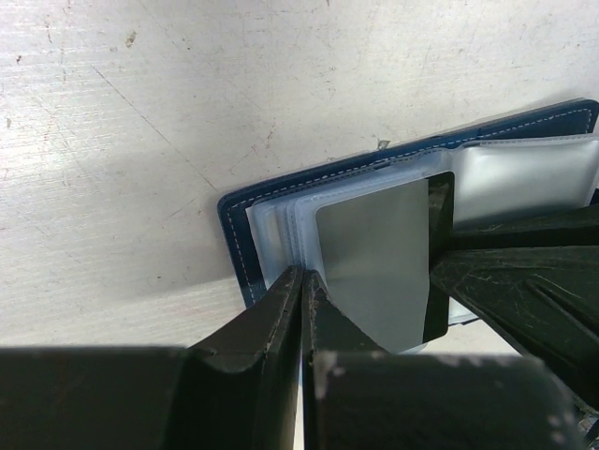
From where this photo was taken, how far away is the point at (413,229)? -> The point at (413,229) sits about 6.1 inches away.
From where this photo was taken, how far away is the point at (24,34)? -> The point at (24,34) sits about 3.9 inches away.
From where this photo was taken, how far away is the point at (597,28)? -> The point at (597,28) sits about 5.8 inches away.
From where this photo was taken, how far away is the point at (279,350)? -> The point at (279,350) sits about 3.0 inches away.
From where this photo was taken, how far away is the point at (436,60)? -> The point at (436,60) sits about 5.3 inches away.
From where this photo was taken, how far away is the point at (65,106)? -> The point at (65,106) sits about 4.3 inches away.
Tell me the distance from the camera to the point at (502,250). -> Roughly 5.8 inches from the viewpoint.
